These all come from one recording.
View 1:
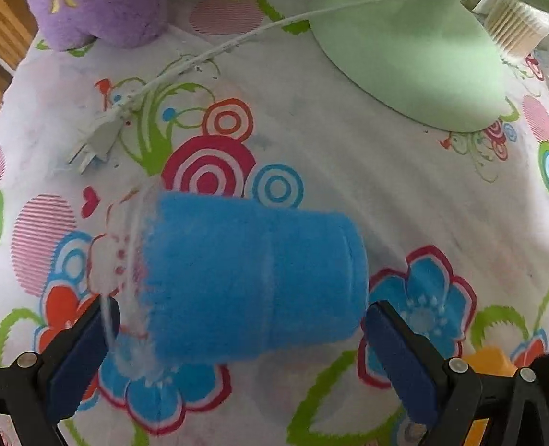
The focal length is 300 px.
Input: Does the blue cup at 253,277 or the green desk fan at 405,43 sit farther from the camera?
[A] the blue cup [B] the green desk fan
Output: B
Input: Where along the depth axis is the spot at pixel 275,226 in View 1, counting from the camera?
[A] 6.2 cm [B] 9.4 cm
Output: B
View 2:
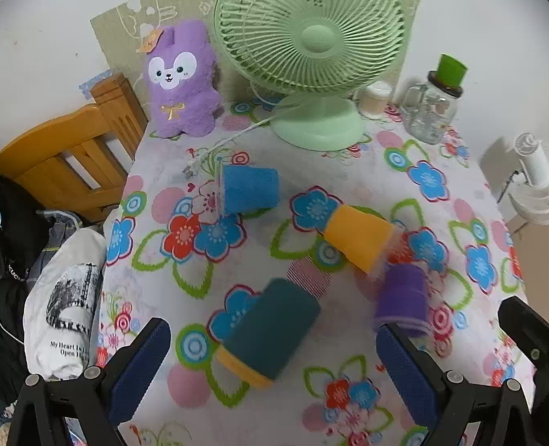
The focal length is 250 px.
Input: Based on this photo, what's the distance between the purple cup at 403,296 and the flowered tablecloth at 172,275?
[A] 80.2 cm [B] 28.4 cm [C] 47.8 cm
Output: B
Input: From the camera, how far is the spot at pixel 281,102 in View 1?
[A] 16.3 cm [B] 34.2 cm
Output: A
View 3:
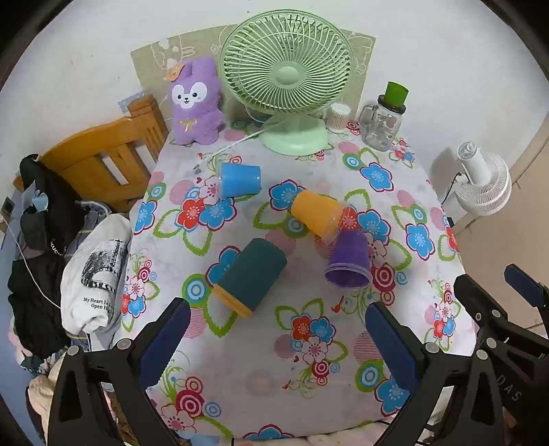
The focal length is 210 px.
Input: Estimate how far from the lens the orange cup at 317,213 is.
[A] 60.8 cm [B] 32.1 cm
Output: B
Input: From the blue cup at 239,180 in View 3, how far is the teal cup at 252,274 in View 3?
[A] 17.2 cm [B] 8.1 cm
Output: A
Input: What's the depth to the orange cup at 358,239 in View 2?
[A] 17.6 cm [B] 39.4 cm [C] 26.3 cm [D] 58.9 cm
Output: C
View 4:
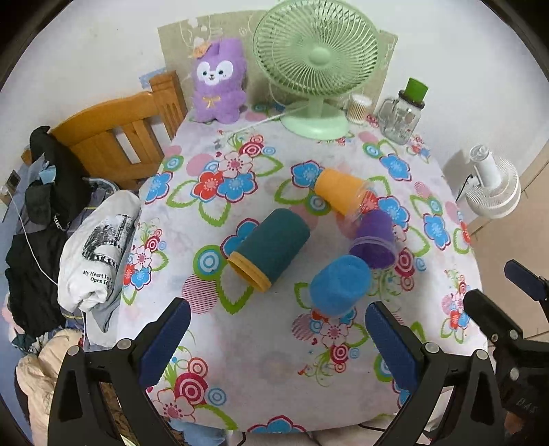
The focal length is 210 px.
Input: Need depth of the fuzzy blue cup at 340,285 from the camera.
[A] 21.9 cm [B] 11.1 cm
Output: A
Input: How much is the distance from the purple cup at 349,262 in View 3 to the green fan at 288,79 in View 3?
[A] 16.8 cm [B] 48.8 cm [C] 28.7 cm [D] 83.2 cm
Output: C
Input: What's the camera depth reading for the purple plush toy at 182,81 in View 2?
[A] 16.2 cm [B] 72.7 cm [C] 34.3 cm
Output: C
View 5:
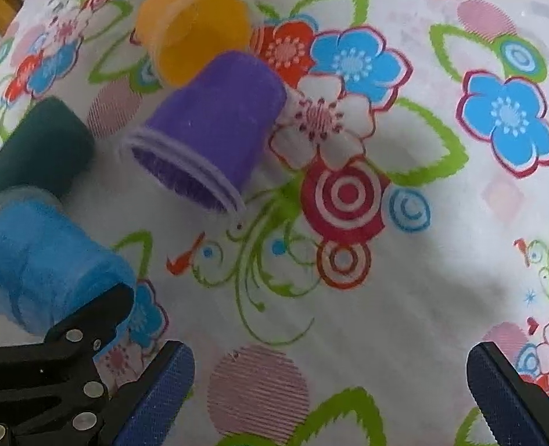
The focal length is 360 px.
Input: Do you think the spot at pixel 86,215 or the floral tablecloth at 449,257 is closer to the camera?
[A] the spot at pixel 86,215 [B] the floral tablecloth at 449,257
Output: B
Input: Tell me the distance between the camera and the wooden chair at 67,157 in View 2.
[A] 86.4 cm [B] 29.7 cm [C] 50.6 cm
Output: C
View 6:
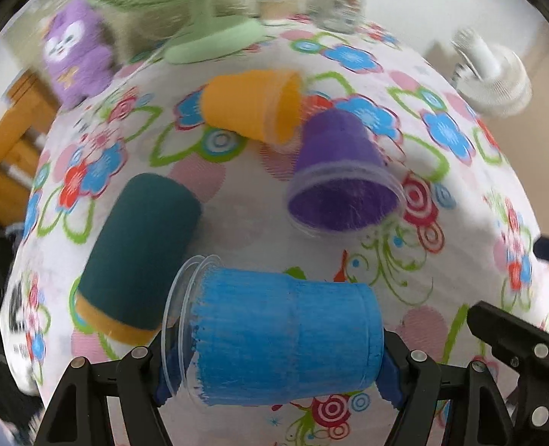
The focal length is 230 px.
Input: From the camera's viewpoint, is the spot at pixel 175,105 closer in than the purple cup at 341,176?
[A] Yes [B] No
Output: B
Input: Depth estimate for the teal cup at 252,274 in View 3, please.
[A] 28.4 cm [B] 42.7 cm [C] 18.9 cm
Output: A
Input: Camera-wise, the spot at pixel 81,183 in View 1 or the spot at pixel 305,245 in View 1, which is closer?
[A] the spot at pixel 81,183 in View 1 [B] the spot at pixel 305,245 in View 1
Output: B
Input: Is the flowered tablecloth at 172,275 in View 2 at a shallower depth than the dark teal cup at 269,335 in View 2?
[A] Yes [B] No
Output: B
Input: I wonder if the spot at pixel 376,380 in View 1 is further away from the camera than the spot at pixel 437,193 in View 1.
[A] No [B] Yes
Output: A
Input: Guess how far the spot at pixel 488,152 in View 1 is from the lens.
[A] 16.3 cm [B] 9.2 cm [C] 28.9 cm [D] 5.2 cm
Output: A
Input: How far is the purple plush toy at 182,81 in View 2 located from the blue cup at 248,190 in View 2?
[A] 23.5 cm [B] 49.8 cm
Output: A
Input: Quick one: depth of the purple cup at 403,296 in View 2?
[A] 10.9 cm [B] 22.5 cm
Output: B
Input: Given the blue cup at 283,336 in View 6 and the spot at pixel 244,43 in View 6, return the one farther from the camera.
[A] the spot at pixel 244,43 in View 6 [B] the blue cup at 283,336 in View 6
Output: A
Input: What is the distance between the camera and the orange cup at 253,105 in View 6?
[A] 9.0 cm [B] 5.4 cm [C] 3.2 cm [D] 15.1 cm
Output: D
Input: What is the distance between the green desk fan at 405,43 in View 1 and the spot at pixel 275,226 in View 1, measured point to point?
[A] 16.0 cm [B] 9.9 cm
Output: A
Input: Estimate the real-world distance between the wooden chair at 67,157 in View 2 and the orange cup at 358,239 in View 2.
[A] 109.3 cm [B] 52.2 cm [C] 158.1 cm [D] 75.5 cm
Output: D
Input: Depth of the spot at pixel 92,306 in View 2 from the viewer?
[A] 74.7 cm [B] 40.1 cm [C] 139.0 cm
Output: B
